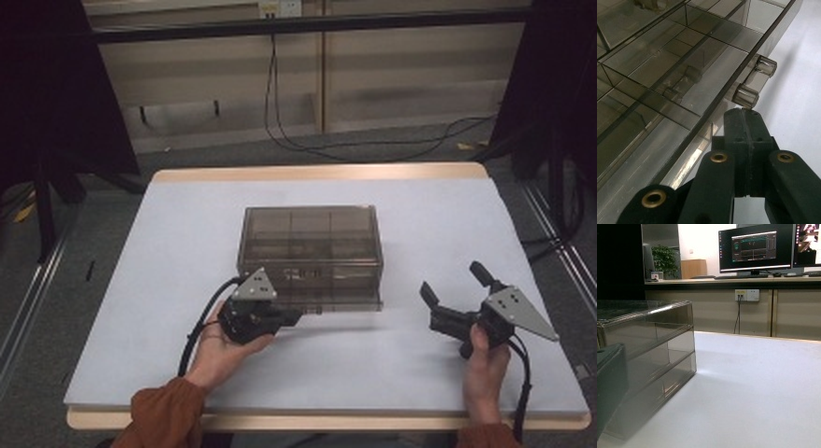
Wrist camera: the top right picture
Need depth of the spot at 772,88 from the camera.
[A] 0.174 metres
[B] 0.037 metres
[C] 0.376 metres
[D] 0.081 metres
A
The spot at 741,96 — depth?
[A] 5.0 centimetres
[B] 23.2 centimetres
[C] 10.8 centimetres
C
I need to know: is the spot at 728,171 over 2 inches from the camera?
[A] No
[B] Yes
B
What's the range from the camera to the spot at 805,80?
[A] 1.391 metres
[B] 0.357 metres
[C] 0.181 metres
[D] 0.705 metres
C
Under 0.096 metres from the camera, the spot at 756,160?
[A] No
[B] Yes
B
